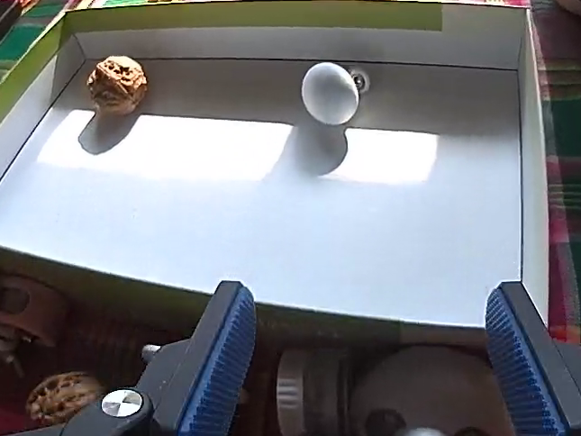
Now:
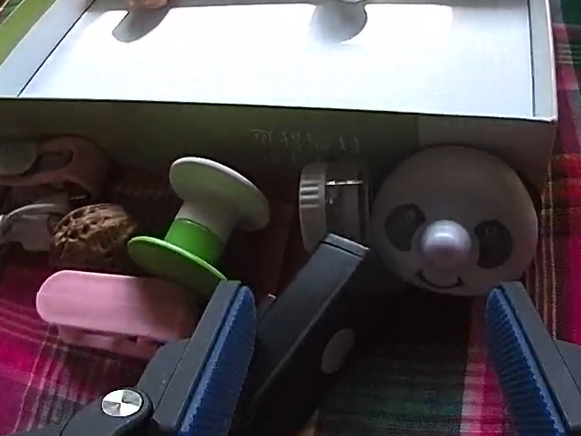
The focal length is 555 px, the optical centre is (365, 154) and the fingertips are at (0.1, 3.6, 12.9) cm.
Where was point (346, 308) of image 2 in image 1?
out of view
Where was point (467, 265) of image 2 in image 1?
out of view
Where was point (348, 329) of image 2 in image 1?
out of view
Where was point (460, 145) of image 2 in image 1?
[442, 346]
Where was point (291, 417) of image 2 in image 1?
out of view
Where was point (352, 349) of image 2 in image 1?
out of view
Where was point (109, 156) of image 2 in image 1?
[68, 298]
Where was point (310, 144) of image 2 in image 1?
[287, 331]
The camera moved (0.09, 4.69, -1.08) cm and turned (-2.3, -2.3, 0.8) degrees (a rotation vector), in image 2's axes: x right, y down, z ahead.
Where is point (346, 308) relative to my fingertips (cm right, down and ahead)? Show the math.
In image 1: out of view, so can't triangulate
Depth: about 13.0 cm
Right of the camera = (x - centre x) * depth / focal length = (346 - 365) * 13.0 / 555 = -0.4 cm
Down from the camera = (y - centre y) * depth / focal length = (308 - 154) * 13.0 / 555 = 3.6 cm
From the fingertips = (right, down, depth) - fingertips = (-0.4, 3.6, 13.0) - (0.1, 3.6, 12.9) = (-0.5, 0.0, 0.1) cm
Between the fingers? yes
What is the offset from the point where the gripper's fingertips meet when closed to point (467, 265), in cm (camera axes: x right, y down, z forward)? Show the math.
In image 1: out of view, so can't triangulate
Depth: about 14.1 cm
Right of the camera = (x - centre x) * depth / focal length = (467 - 365) * 14.1 / 555 = 2.6 cm
Down from the camera = (y - centre y) * depth / focal length = (265 - 154) * 14.1 / 555 = 2.8 cm
From the fingertips = (right, down, depth) - fingertips = (2.6, 2.8, 14.1) - (0.1, 3.6, 12.9) = (2.5, -0.8, 1.2) cm
Between the fingers? maybe
